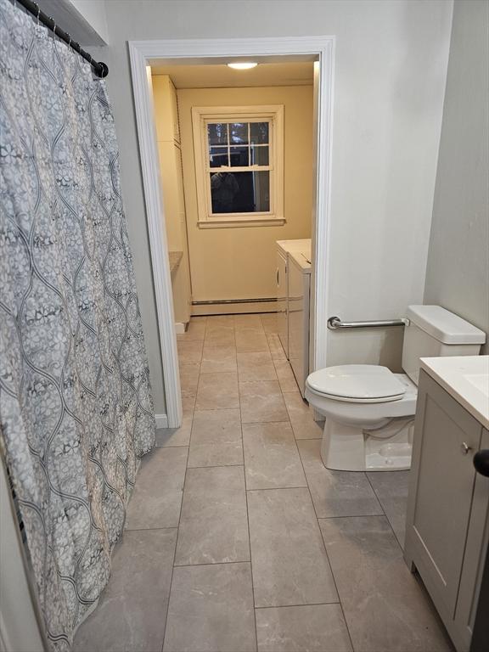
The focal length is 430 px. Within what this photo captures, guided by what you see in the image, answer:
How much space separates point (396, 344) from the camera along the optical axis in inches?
98.0

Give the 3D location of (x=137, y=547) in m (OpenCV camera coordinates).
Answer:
(-0.44, 0.90, 1.74)

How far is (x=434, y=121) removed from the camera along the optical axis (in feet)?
6.93

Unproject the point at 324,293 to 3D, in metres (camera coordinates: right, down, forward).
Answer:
(0.44, -0.18, 2.37)

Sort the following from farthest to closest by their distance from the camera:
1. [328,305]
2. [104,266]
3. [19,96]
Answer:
1. [328,305]
2. [104,266]
3. [19,96]

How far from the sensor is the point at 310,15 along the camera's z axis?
6.53 ft

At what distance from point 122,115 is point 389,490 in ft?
7.24

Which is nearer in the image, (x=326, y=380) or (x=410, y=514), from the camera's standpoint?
(x=410, y=514)

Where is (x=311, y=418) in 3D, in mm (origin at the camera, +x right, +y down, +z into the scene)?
(419, 578, 2658)

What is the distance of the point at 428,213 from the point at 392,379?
2.94 feet

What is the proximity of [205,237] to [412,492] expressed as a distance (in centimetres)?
366

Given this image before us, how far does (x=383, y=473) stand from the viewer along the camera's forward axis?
7.04ft

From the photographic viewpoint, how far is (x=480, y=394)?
116 centimetres

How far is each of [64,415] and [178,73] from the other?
11.0 ft

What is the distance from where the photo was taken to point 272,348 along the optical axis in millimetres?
3854

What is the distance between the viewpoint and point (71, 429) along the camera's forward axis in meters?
1.27

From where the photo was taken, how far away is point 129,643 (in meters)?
1.38

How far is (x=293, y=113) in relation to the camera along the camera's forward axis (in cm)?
436

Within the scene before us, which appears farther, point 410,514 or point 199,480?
point 199,480

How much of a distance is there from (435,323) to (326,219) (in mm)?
768

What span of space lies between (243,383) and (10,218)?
2277mm

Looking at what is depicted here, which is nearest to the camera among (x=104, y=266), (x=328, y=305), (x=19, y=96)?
(x=19, y=96)

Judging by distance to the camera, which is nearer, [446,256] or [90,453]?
[90,453]
